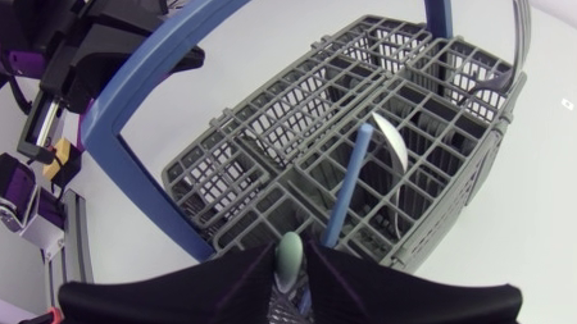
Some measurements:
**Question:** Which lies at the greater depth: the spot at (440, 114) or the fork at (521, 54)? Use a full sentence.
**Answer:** Of the spot at (440, 114) and the fork at (521, 54), the camera is farther from the spot at (440, 114).

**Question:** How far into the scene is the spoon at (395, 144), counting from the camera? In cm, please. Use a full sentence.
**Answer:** The range from the camera to the spoon at (395, 144) is 12.3 cm.

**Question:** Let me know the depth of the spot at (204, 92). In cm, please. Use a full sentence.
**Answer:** Seen from the camera, the spot at (204, 92) lies at a depth of 46.5 cm.

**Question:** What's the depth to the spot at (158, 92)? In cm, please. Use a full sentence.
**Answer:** In camera coordinates, the spot at (158, 92) has a depth of 53.3 cm.

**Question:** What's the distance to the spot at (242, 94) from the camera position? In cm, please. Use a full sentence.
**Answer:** As far as I can tell, the spot at (242, 94) is 42.4 cm from the camera.

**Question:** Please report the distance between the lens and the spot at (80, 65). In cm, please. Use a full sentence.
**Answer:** From the lens, the spot at (80, 65) is about 13.0 cm away.

